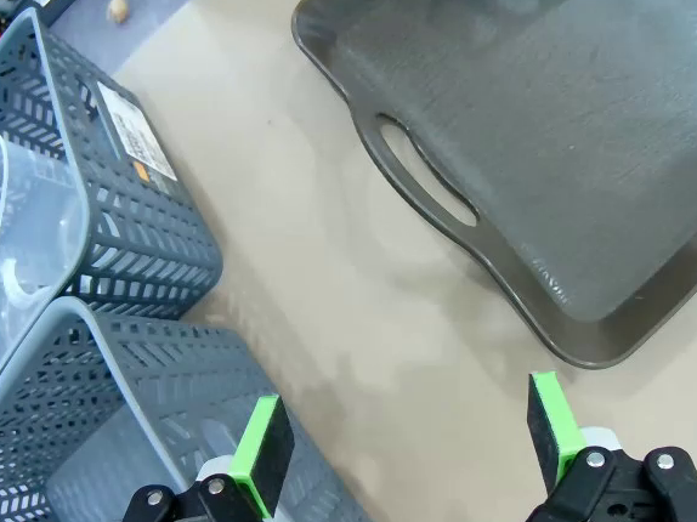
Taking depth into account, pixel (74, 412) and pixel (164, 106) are 23.6 centimetres apart.
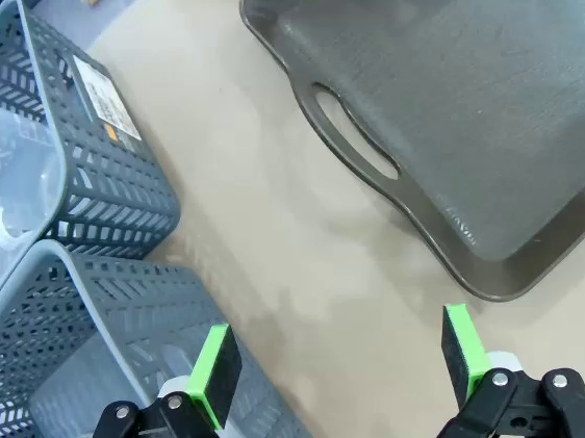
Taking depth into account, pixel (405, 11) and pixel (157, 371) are 28.2 centimetres apart.
